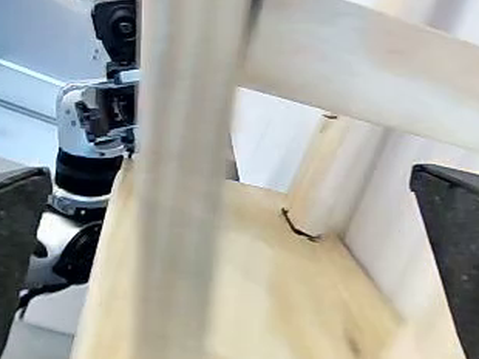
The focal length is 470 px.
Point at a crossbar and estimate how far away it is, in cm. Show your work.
Pixel: (431, 85)
Edges: (434, 138), (467, 41)
Span in the image = sqrt((467 - 434)**2 + (138 - 41)**2) = 102 px
True span ~ 2.7 cm
Depth = focal length * true span / span in the image = 470 * 2.7 / 102 = 12.4 cm
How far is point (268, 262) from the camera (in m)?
0.252
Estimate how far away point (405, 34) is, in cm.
12.3
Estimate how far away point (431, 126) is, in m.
0.132
